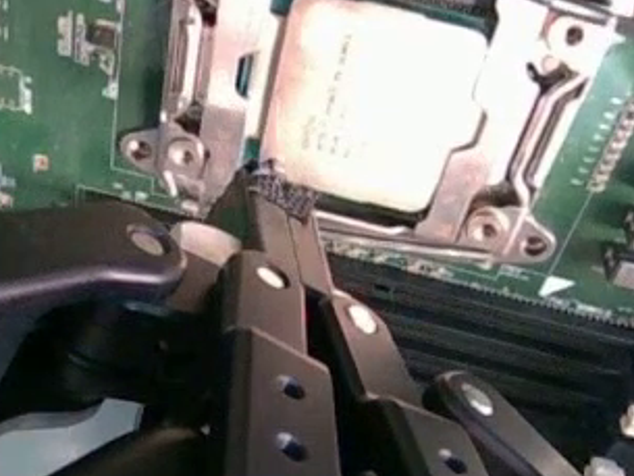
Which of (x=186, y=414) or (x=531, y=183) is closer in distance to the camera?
(x=186, y=414)

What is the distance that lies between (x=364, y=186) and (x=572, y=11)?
0.052 metres

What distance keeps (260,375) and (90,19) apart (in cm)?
11.5

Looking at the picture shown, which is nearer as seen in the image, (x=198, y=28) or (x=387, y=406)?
(x=387, y=406)

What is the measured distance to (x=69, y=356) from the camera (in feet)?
0.341

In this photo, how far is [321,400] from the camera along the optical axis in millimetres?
93

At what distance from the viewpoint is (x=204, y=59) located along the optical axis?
173mm

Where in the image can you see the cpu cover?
(223, 38)

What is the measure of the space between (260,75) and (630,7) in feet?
0.232

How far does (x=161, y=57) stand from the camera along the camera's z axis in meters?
0.180

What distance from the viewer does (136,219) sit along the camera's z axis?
0.114m

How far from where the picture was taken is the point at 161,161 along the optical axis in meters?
0.189

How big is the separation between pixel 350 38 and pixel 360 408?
84mm

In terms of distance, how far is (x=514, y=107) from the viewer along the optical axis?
0.170 m

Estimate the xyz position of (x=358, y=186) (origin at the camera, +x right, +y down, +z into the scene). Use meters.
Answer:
(0.009, -0.011, 0.183)

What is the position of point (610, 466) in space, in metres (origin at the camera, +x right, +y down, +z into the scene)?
(0.071, 0.056, 0.211)

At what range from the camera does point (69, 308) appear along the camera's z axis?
101 mm

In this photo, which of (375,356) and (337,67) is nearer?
(375,356)
